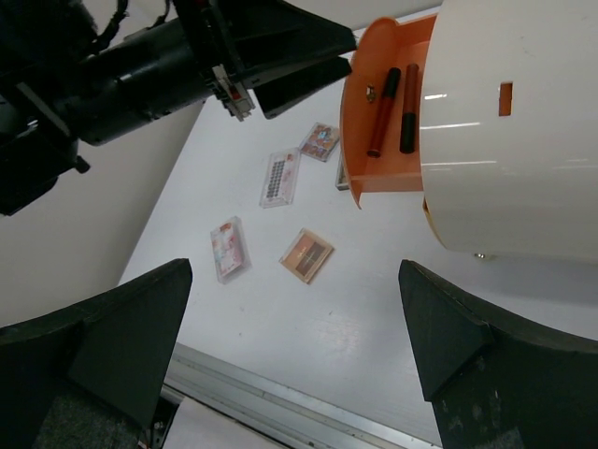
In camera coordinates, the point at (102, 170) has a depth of 843 mm.
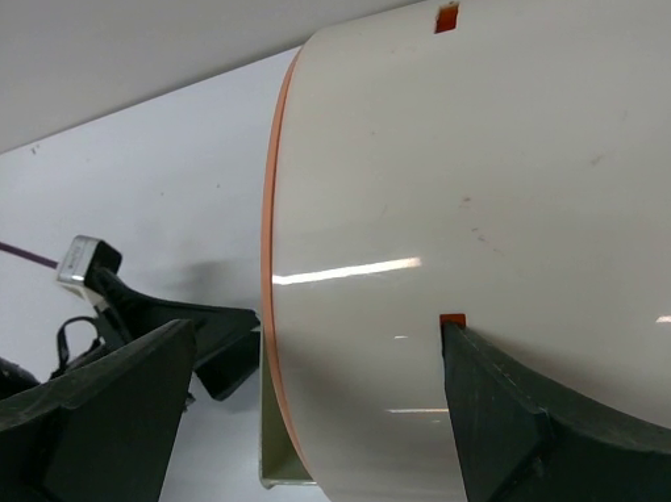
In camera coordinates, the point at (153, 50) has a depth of 572 mm.
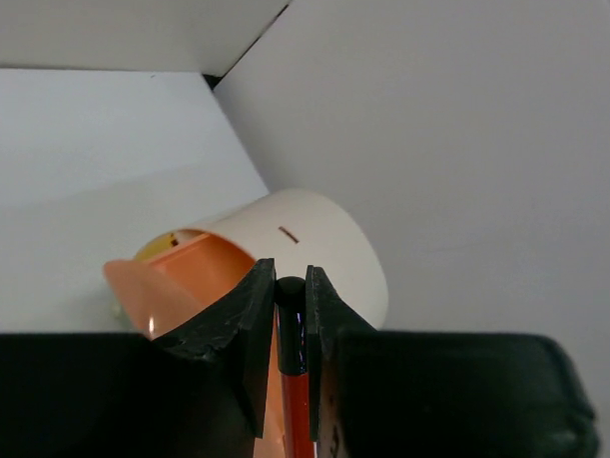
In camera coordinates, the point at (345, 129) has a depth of 681 mm.
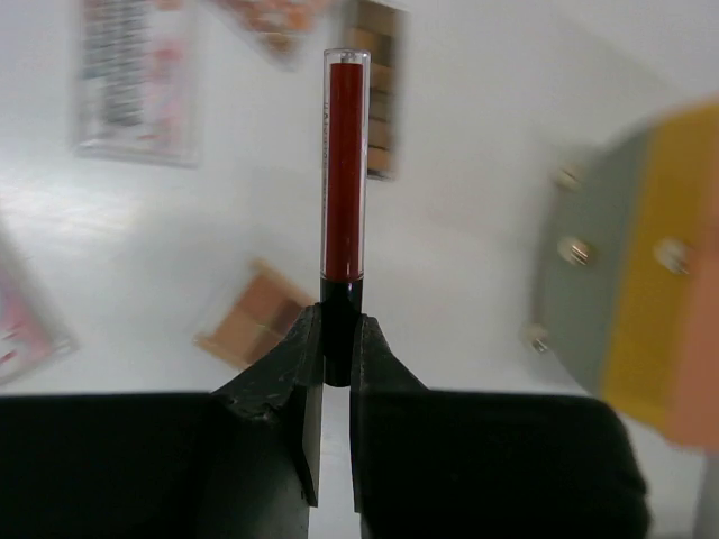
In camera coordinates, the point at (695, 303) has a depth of 271 mm.
